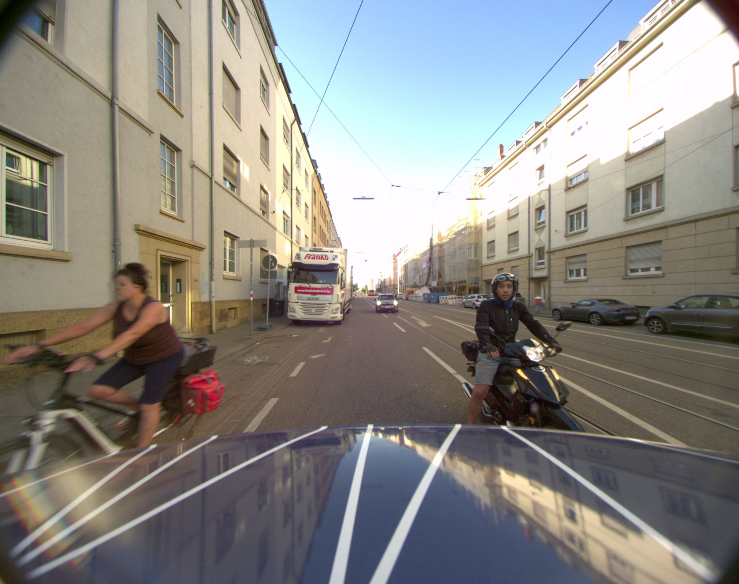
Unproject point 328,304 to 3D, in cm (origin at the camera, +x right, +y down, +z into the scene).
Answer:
(-189, 43, 1150)

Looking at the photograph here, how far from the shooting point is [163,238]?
22.5ft

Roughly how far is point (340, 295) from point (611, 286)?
1586 cm

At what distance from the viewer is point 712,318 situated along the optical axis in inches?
318

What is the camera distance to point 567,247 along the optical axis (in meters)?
18.3

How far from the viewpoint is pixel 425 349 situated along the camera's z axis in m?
7.44

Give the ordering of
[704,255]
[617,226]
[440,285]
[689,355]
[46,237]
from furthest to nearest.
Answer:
1. [440,285]
2. [617,226]
3. [704,255]
4. [689,355]
5. [46,237]

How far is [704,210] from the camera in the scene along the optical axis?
36.3ft

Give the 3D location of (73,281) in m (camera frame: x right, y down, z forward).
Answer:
(-5.48, -0.24, 4.78)

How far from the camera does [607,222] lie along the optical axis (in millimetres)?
15465

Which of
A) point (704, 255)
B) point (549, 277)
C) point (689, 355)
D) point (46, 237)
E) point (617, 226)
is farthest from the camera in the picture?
point (549, 277)

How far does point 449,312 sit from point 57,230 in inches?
809

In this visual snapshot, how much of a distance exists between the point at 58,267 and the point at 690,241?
2096 centimetres

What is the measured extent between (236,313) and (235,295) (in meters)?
0.78

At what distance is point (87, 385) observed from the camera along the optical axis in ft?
5.46

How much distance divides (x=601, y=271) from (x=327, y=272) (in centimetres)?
1653

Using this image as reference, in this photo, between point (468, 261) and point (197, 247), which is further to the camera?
point (468, 261)

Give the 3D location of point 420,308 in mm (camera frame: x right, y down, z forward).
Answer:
(4917, 1339, 25989)

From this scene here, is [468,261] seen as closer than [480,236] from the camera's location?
No

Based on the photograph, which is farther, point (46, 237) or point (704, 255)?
point (704, 255)

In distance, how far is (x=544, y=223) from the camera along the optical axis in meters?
22.4

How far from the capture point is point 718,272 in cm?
1067

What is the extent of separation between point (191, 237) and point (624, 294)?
819 inches
